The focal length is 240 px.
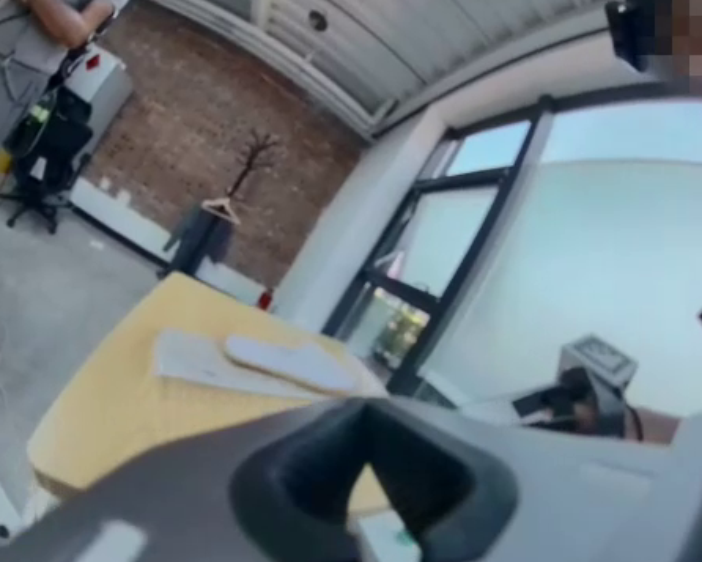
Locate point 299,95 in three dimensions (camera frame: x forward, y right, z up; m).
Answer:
(2.300, -0.612, 2.139)

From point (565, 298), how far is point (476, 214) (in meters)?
0.780

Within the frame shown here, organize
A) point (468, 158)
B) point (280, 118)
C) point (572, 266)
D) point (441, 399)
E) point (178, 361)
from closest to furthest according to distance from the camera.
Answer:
point (178, 361) → point (572, 266) → point (441, 399) → point (468, 158) → point (280, 118)

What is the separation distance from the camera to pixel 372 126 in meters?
2.345

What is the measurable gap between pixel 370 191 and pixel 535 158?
1.158 metres

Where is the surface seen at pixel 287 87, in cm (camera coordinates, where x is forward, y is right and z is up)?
(222.6, -75.2, 220.7)

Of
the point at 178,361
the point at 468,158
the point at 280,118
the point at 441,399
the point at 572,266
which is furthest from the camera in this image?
the point at 280,118

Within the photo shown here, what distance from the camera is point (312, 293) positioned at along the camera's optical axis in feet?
5.683

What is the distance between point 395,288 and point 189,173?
238.5cm

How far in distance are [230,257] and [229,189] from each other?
2.398 ft

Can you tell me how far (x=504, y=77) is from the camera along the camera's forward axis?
1.088m

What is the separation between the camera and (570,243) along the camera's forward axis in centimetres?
74.3

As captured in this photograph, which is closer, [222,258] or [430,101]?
[430,101]

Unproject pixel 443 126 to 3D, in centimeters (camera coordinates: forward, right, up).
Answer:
(181.2, 81.1, 139.2)

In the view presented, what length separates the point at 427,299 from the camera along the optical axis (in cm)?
115.4

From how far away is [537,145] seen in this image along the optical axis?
97.7 centimetres

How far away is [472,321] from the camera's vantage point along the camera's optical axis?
0.983m

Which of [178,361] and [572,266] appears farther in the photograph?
[572,266]

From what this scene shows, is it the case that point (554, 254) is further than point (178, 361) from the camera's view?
Yes

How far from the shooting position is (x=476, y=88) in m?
1.310

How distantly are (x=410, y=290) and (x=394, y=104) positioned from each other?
2226 mm

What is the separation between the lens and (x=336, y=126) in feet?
8.361

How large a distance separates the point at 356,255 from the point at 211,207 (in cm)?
146.4
